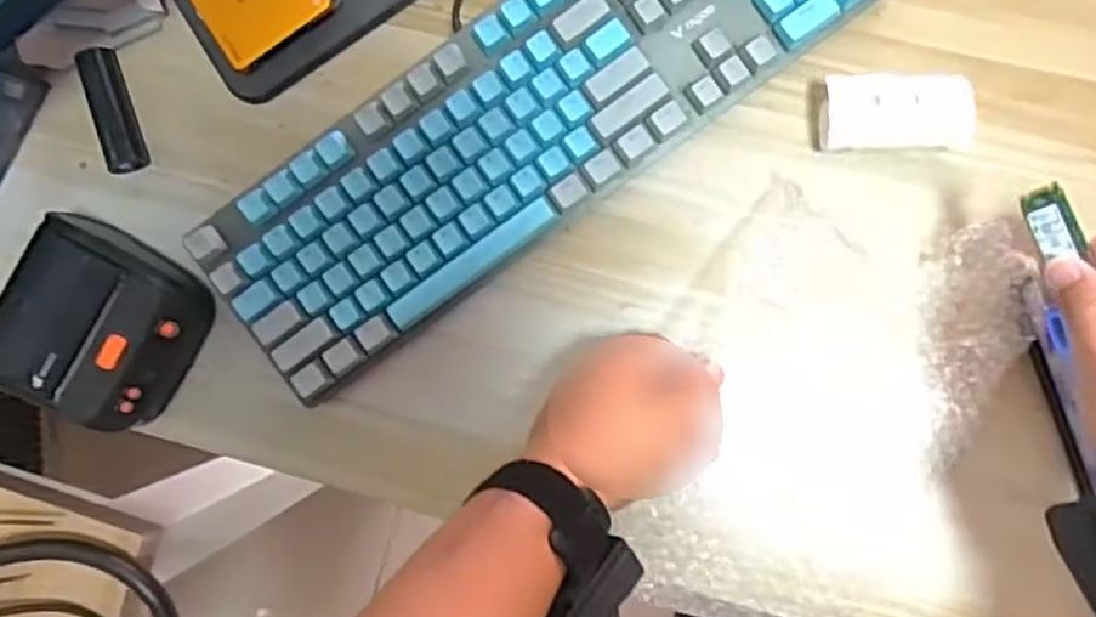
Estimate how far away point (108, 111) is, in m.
0.542
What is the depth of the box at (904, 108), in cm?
49.7
